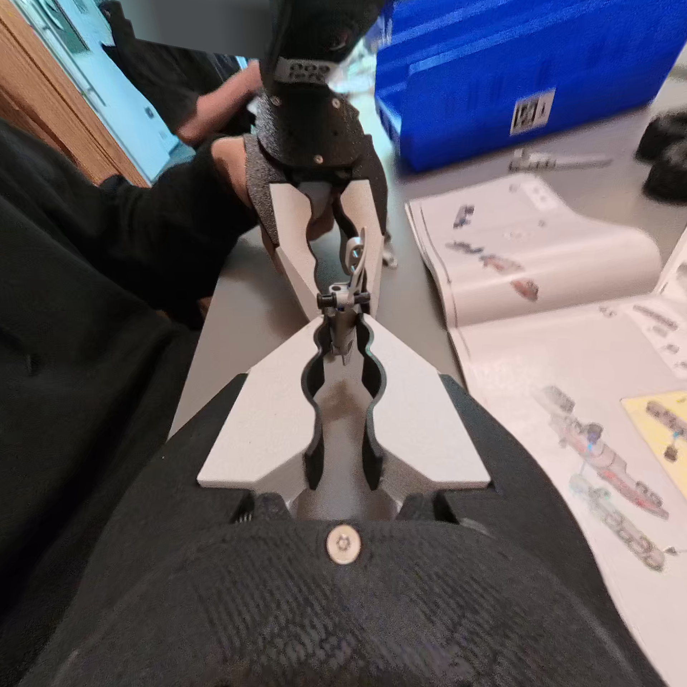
Can you tell how far the point at [302, 371] is from the camera in cm? Leave out the unit.
9.5
Can you tell how far the point at [122, 165] is from the camera in cm? Leave out the unit.
65.8
Can you tell how far the point at [243, 90] is from the camera in cm? Leave out the unit.
82.9
Can you tell how far the point at [547, 142] is from the camera in cm? Leave out the unit.
33.2
Can you tell how far the point at [430, 82] is from the camera in cm? Leave out the unit.
28.7
Can you tell how far the point at [32, 296] is from the camera in cm? Leave out the unit.
22.1
